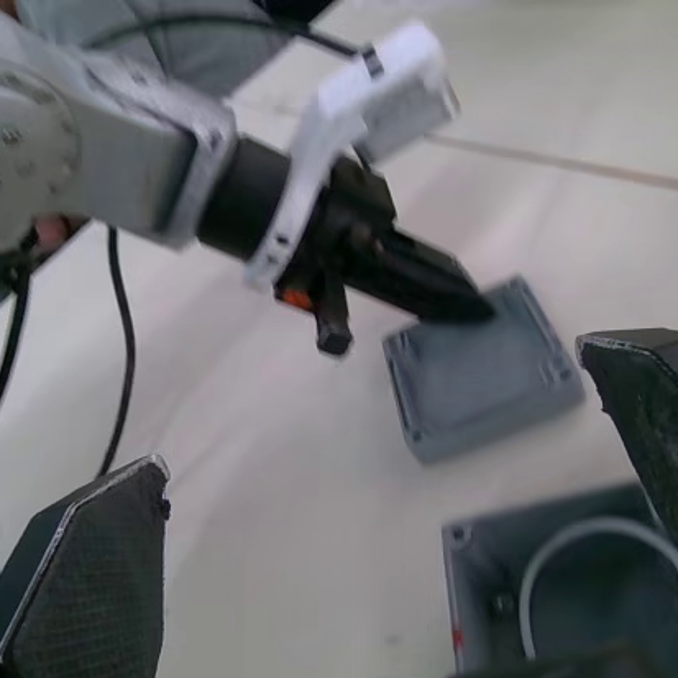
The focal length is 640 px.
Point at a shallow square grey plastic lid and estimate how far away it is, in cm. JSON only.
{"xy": [473, 384], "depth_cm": 26.8}
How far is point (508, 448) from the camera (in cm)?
25.2
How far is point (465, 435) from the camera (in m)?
0.257
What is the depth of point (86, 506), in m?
0.082
